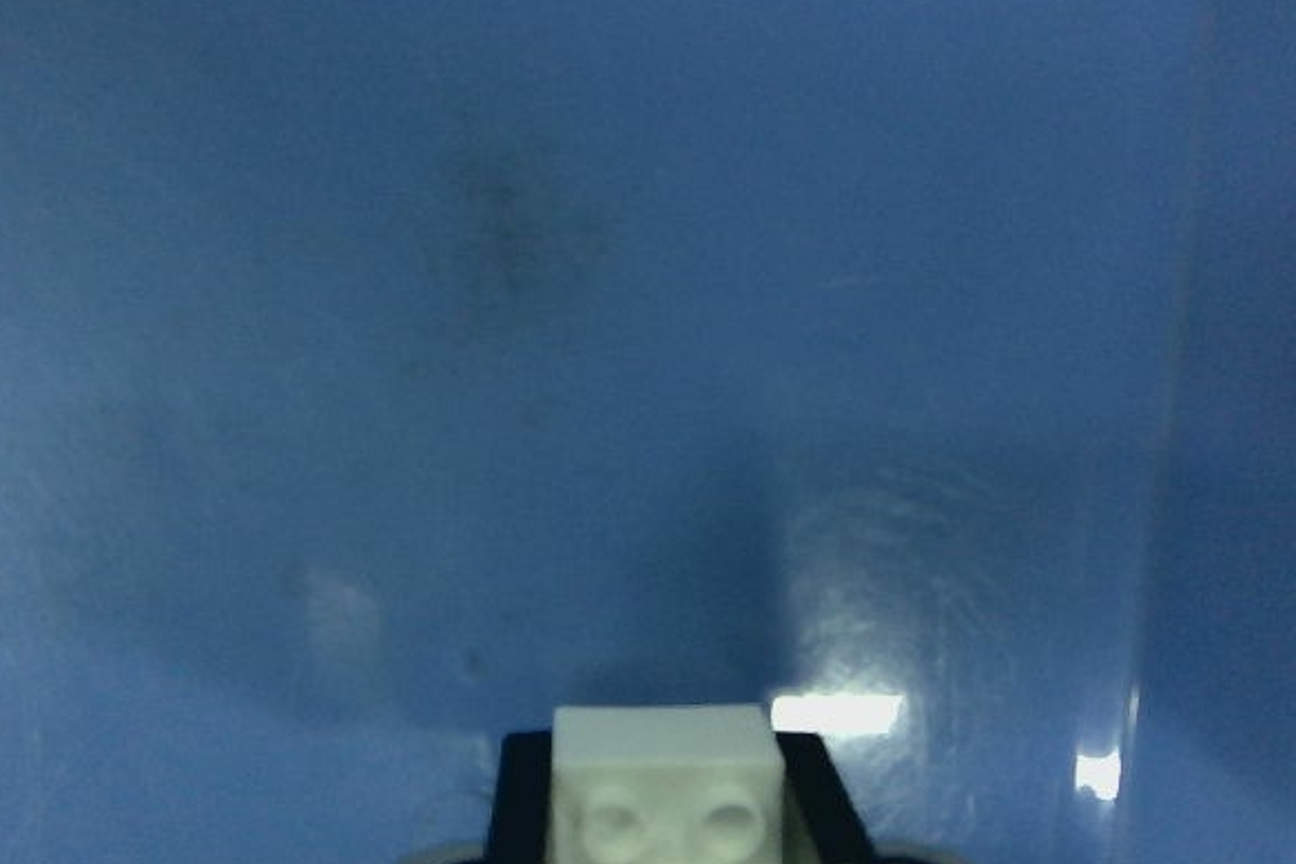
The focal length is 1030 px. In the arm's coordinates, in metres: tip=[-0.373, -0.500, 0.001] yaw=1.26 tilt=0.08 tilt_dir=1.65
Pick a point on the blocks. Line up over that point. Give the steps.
Blocks: at (665, 816)
Going straight down, the gripper lands at: (672, 786)
Gap right in the picture ~ -0.003 m
Gap up in the picture ~ 0.001 m
Picture right, in the arm's axes = (cos(yaw), sin(yaw)) = (cos(1.26), sin(1.26)) = (0.306, 0.952)
Picture up, in the arm's axes = (-sin(yaw), cos(yaw)) = (-0.952, 0.306)
Move = gap right * picture right + gap up * picture up = -0.003 * (0.306, 0.952) + 0.001 * (-0.952, 0.306) = (-0.002, -0.003) m
New position = tip + move = (-0.373, -0.500) + (-0.002, -0.003) = (-0.375, -0.503) m
Distance to move = sqrt((-0.002)**2 + (-0.003)**2) = 0.004 m
Lined up before the move (within 0.02 m)? 0.004 < 0.02, so yes
